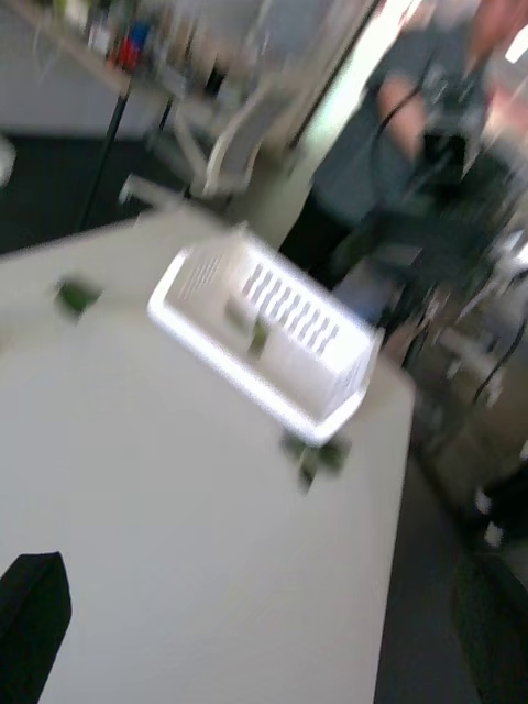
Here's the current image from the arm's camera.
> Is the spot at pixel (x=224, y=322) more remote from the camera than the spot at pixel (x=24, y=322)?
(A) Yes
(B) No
A
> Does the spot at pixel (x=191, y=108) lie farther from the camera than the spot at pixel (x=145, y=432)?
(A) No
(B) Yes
B
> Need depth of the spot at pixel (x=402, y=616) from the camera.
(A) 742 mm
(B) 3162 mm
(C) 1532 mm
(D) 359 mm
C
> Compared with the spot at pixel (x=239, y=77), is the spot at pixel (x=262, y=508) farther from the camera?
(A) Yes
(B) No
B
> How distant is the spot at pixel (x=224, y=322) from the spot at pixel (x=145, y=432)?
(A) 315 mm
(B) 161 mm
A
